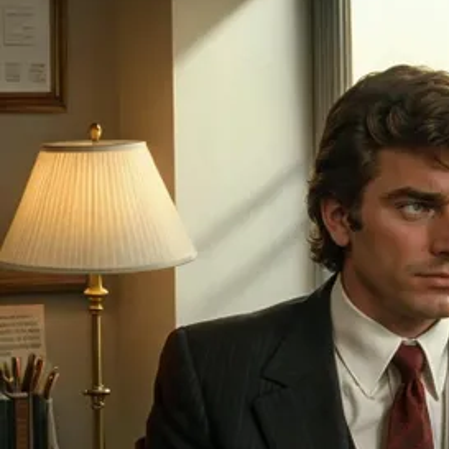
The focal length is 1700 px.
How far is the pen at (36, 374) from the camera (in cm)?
375.8
